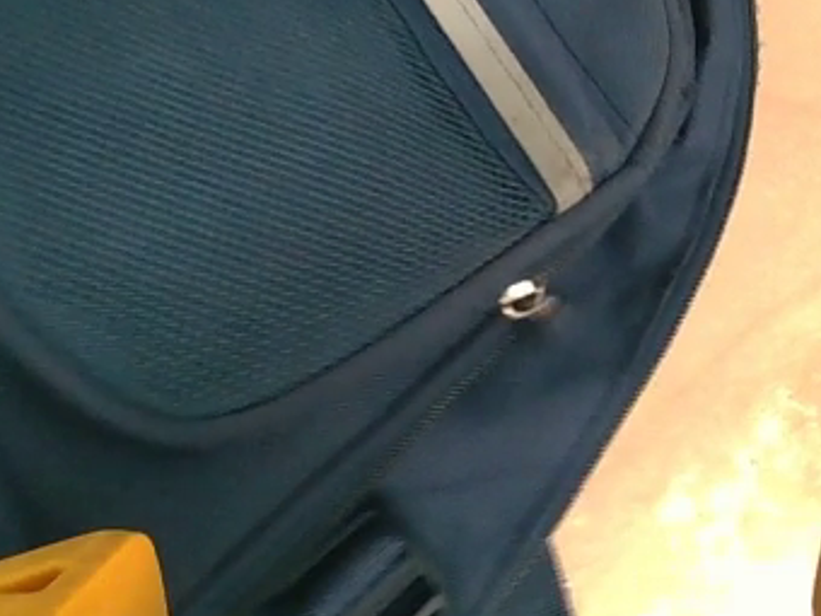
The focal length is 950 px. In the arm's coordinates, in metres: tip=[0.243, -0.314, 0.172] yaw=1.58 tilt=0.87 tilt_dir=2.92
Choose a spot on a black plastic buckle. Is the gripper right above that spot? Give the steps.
Black plastic buckle: at (373, 607)
Spot straight below the gripper: (340, 580)
Error right in the image ≈ 0.008 m
Error up in the image ≈ -0.005 m
Image right, in the arm's axes = (cos(yaw), sin(yaw)) = (cos(1.58), sin(1.58)) = (-0.009, 1.000)
Image up, in the arm's axes = (-sin(yaw), cos(yaw)) = (-1.000, -0.009)
Move = error right × image right + error up × image up = 0.008 × (-0.009, 1.000) + (-0.005) × (-1.000, -0.009) = (0.005, 0.008) m
New position = tip + move = (0.243, -0.314) + (0.005, 0.008) = (0.248, -0.306) m
Length of the move = √(0.005² + 0.008²) = 0.009 m
Lined up (within 0.02 m)? 0.009 < 0.02, so yes
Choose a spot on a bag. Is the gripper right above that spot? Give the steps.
Bag: at (233, 44)
Spot straight below the gripper: (340, 580)
Error right in the image ≈ -0.031 m
Error up in the image ≈ 0.091 m
Image right, in the arm's axes = (cos(yaw), sin(yaw)) = (cos(1.58), sin(1.58)) = (-0.009, 1.000)
Image up, in the arm's axes = (-sin(yaw), cos(yaw)) = (-1.000, -0.009)
Move = error right × image right + error up × image up = -0.031 × (-0.009, 1.000) + 0.091 × (-1.000, -0.009) = (-0.091, -0.032) m
New position = tip + move = (0.243, -0.314) + (-0.091, -0.032) = (0.152, -0.346) m
Length of the move = √((-0.091)² + (-0.032)²) = 0.096 m
Lined up (within 0.02 m)? 0.096 ≥ 0.02, so no
